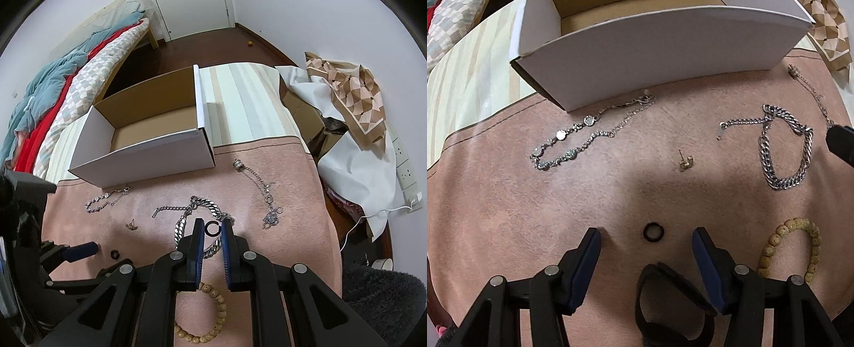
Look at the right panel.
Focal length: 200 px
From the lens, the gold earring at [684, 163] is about 129 mm away.
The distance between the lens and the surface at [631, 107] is 135 mm.
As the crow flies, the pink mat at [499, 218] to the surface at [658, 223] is 130 mm.
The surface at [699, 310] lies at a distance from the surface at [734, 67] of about 188 mm.
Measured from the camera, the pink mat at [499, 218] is 133 mm away.
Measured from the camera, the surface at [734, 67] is 128 mm away.
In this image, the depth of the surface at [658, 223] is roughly 127 mm.
